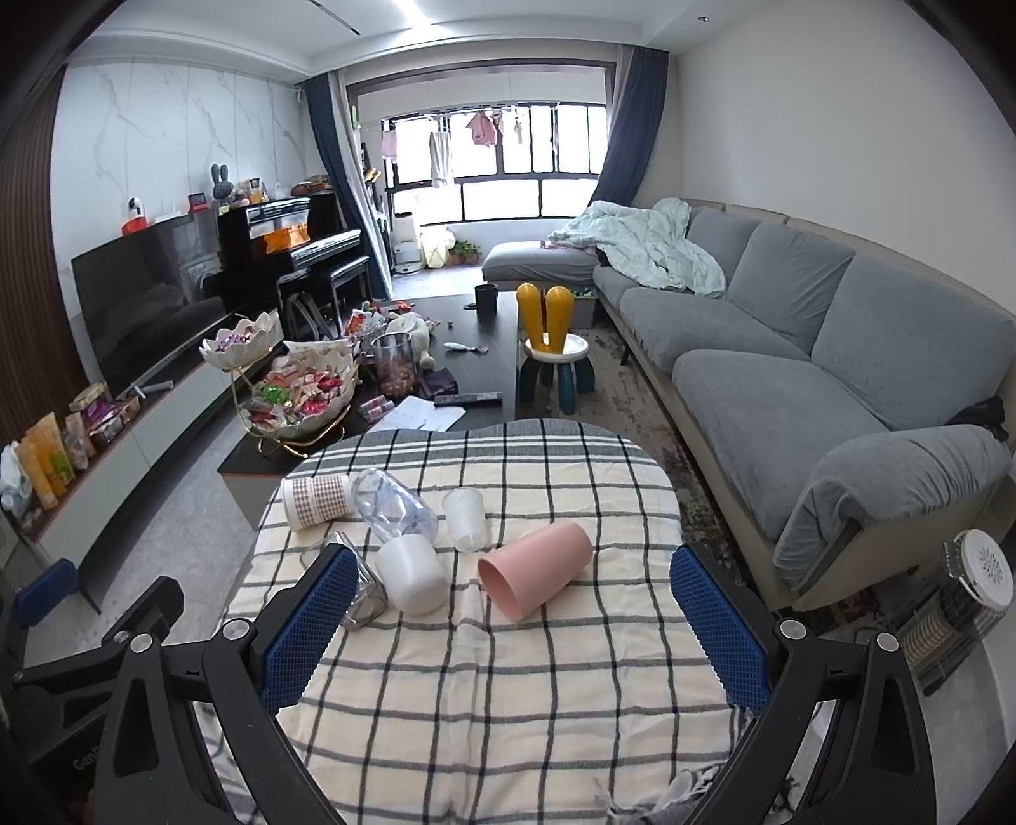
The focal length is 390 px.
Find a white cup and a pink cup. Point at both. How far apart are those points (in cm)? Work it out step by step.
White cup: at (411, 574), depth: about 35.6 cm
Pink cup: at (533, 574), depth: about 34.8 cm
Difference across the image: about 11.8 cm
Depth difference = 35.6 - 34.8 = 0.8 cm
Straight-line distance = sqrt(difference across the image^2 + depth difference^2) = sqrt(11.8^2 + 0.8^2) = 11.8 cm
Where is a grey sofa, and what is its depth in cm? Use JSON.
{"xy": [793, 355], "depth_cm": 113.3}
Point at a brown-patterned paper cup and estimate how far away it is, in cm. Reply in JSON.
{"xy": [317, 501], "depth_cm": 44.8}
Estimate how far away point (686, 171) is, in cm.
243.5
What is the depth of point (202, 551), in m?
0.991
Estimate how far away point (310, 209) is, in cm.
256.6
